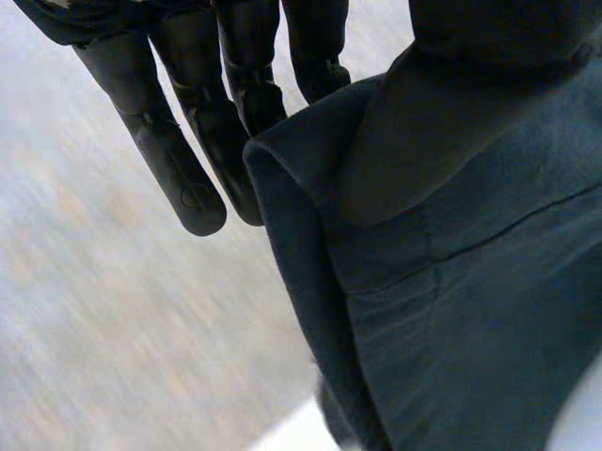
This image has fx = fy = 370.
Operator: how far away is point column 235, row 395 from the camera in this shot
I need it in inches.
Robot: Depth: 22.1 in.
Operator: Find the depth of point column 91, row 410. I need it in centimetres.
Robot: Roughly 51.6 cm from the viewpoint.
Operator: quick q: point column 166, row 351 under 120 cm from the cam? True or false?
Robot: True.
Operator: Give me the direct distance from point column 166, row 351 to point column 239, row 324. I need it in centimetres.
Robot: Looks like 11.1 cm.
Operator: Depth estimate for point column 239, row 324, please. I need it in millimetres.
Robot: The camera is 566 mm from point column 239, row 324.
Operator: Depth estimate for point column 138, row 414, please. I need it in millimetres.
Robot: I'd estimate 524 mm.
